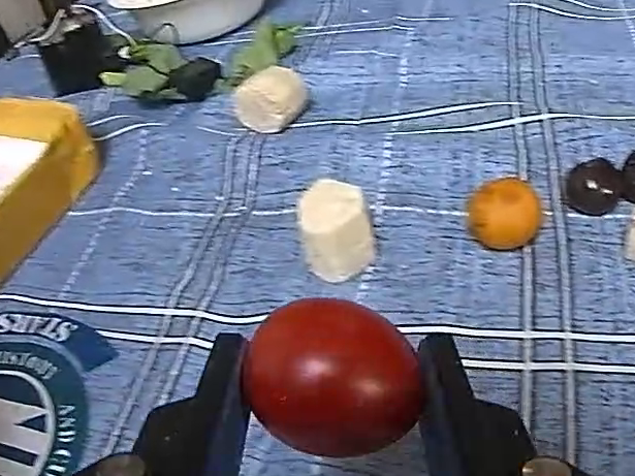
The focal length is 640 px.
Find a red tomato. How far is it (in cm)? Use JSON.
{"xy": [334, 381], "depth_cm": 10.0}
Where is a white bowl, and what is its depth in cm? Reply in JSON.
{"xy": [208, 4], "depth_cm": 47.7}
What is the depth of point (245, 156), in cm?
35.8
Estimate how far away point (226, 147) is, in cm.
37.0
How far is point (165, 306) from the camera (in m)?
0.280
